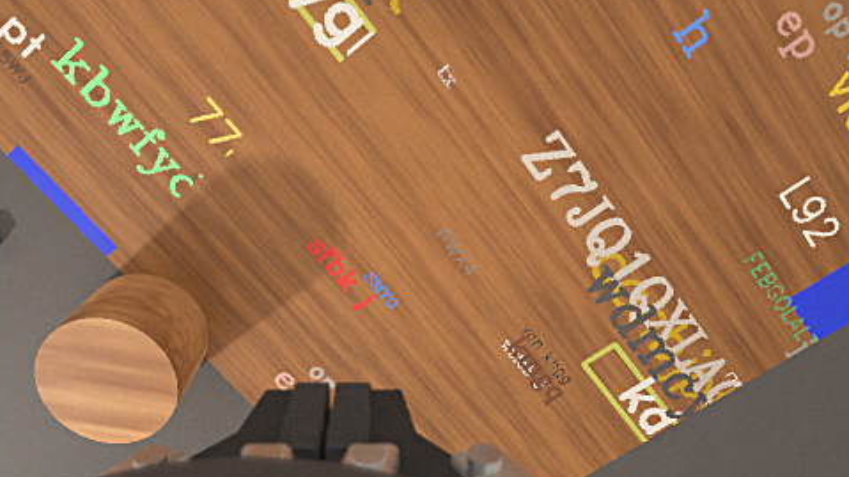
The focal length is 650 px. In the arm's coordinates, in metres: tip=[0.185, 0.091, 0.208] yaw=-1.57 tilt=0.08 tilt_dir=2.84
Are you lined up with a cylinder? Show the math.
Cylinder: at (123, 359)
Spot straight below the gripper: (371, 220)
Gap right in the picture ≈ -0.077 m
Gap up in the picture ≈ -0.035 m
Picture right, in the arm's axes = (cos(yaw), sin(yaw)) = (cos(-1.57), sin(-1.57)) = (0.001, -1.000)
Picture up, in the arm's axes = (-sin(yaw), cos(yaw)) = (1.000, 0.001)
Move = gap right × picture right + gap up × picture up = -0.077 × (0.001, -1.000) + (-0.035) × (1.000, 0.001) = (-0.035, 0.077) m
Target = tip + move = (0.185, 0.091) + (-0.035, 0.077) = (0.150, 0.168) m
Length of the move = √((-0.035)² + 0.077²) = 0.085 m
Lined up (within 0.02 m)? 0.085 ≥ 0.02, so no
